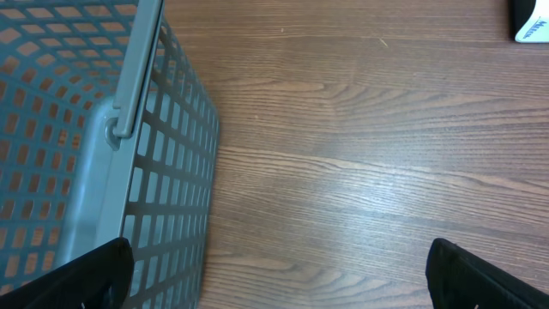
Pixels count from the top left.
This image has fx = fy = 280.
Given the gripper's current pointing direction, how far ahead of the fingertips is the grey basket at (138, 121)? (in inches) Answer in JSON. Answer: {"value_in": 4.3}
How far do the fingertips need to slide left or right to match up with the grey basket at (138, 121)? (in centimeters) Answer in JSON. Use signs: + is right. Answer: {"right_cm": -9.3}
